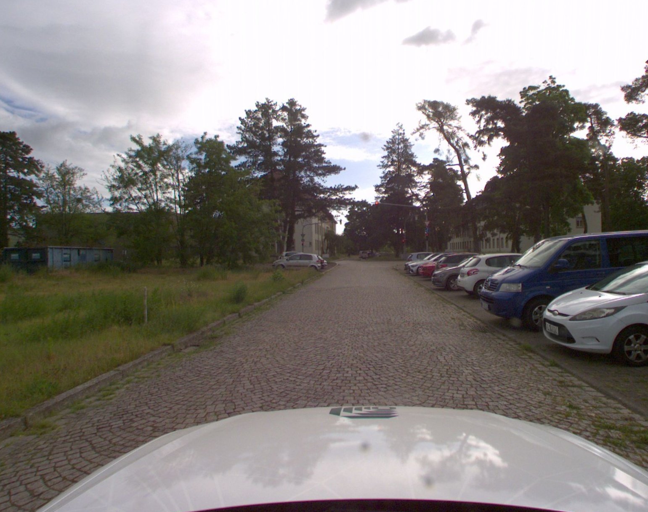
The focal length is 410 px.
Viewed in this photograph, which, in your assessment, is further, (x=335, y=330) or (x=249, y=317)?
(x=249, y=317)

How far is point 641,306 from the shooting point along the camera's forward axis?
5.37 meters

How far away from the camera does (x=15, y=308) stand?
941cm

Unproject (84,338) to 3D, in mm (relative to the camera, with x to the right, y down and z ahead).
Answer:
(-3922, 1341, 7129)

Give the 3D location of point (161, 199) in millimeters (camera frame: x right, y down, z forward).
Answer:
(-12181, -4249, 32143)

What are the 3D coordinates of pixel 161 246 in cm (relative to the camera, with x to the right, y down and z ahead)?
(-1153, -70, 3044)

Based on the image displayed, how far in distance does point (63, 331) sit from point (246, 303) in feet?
17.1

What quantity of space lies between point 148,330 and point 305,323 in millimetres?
3040

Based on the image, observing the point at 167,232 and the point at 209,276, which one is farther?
the point at 167,232

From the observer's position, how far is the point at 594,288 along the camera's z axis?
6408 mm

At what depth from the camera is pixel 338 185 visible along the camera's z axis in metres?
53.7

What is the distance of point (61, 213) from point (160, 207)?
35.8 metres

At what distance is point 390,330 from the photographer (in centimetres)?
786

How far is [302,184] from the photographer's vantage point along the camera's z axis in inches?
2019

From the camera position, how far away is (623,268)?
6.69 m

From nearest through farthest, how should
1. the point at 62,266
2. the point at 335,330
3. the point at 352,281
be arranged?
the point at 335,330 → the point at 352,281 → the point at 62,266

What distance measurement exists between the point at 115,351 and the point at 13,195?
63.5m

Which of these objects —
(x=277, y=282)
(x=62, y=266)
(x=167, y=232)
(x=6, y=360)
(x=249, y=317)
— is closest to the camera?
(x=6, y=360)

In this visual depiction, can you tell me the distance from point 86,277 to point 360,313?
62.3 feet

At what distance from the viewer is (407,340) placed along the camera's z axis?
6.89 m

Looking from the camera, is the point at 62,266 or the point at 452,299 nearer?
the point at 452,299

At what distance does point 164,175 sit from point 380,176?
50063mm

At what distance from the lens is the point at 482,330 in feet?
27.1
